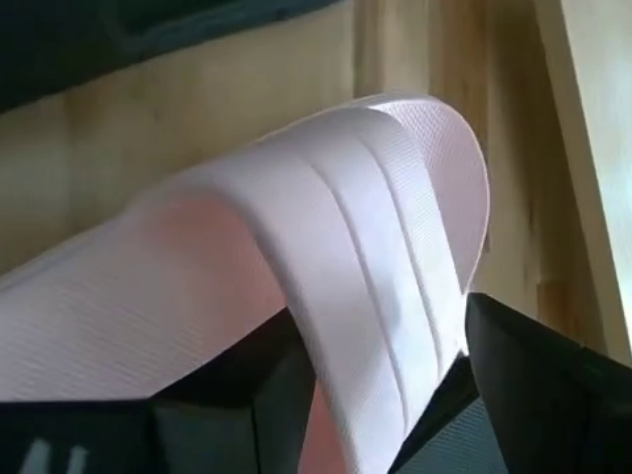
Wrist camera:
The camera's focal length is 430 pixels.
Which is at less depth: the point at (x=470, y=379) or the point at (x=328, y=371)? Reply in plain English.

From the camera's viewpoint, the closer of the point at (x=470, y=379) and the point at (x=328, y=371) is the point at (x=328, y=371).

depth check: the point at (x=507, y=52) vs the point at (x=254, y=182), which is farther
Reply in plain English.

Between the point at (x=507, y=52) and the point at (x=254, y=182), the greater distance from the camera belongs to the point at (x=507, y=52).

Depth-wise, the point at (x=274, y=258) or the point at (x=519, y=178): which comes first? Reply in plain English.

Checking the point at (x=274, y=258) against the point at (x=519, y=178), the one with less depth is the point at (x=274, y=258).

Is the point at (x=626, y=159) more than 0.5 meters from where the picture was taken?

nope

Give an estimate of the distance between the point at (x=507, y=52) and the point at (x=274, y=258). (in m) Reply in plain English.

A string stretched from the point at (x=507, y=52) to the point at (x=274, y=258) would measure 0.213 meters.

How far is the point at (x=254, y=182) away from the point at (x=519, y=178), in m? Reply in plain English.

The 3D distance between the point at (x=254, y=182) and the point at (x=519, y=178) comes to 0.191 meters.

